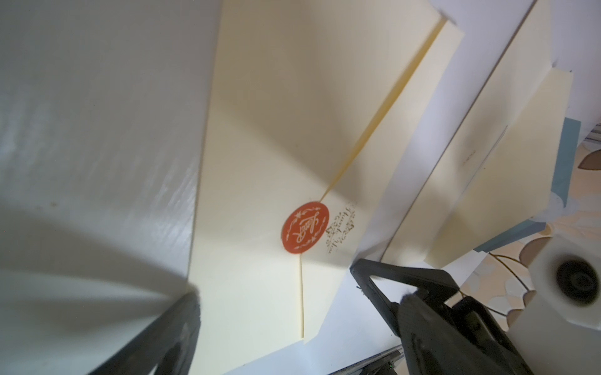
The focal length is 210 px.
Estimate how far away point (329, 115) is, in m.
0.091
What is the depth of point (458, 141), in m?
0.162
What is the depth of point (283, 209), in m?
0.102
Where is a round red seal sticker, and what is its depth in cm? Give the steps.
Pixel: (305, 225)
Edges: (285, 248), (325, 205)
Size in pixels = sqrt((325 - 285)^2 + (248 - 205)^2) = 59 px
Physical size ≈ 3.1 cm
Distance = focal length * physical size / size in pixels = 210 * 3.1 / 59 = 11.0 cm
